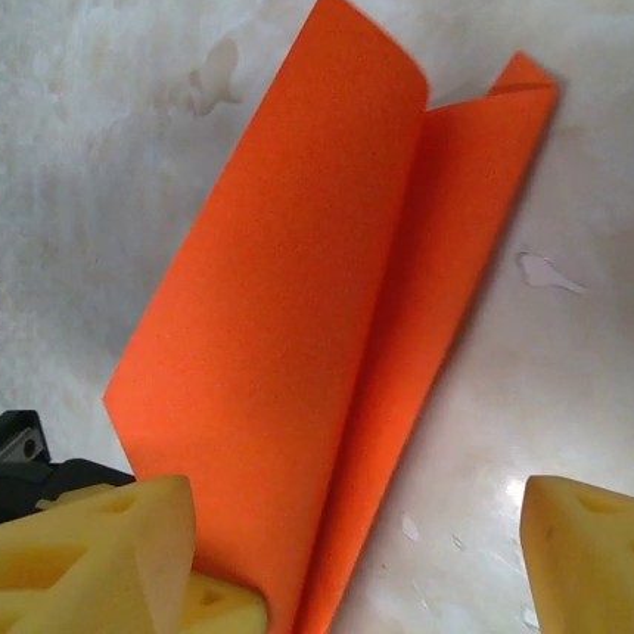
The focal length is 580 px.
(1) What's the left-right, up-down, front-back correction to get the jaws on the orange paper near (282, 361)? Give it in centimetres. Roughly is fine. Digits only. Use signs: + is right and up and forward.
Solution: (-2, 0, 4)
